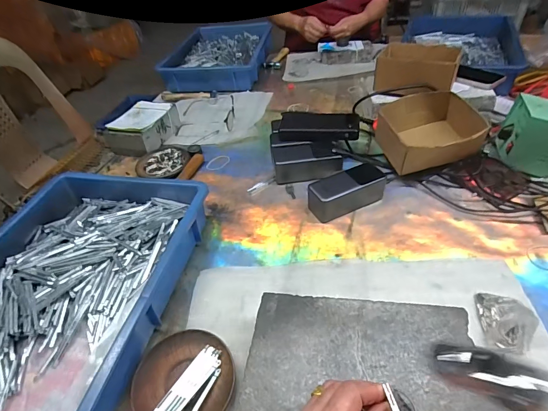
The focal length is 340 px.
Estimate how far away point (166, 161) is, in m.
0.727
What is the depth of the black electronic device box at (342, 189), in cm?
58.7
